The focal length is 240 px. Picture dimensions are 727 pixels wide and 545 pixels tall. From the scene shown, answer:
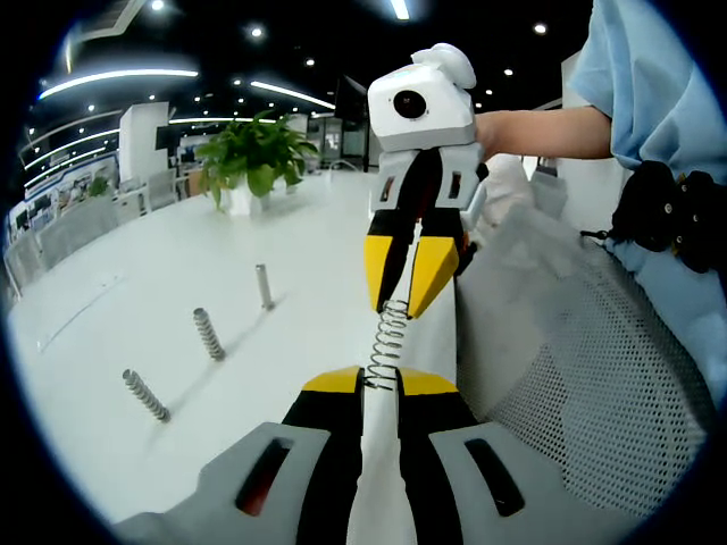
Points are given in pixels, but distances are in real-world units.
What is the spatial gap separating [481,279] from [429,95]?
0.785 feet

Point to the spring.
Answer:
(386, 336)

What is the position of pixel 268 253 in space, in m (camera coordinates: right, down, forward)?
(-0.190, -0.023, 0.412)

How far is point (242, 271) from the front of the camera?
0.35 meters

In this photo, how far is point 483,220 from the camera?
94.6 cm

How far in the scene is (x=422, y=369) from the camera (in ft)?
0.69

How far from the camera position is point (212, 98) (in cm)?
361.3

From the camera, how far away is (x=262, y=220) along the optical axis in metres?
0.58

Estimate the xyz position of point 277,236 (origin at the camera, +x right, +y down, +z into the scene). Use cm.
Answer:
(-20.3, -6.3, 48.5)

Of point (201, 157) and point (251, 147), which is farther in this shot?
point (201, 157)

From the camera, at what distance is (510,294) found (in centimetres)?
23.5

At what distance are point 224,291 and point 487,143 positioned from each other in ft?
1.24

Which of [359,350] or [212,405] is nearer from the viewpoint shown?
[212,405]

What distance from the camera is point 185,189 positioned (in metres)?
3.08

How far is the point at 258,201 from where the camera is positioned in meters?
0.62

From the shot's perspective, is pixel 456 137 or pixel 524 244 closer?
pixel 456 137

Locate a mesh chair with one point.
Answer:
[568,376]

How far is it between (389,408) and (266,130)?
2.119ft

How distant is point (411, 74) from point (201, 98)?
6.26 m
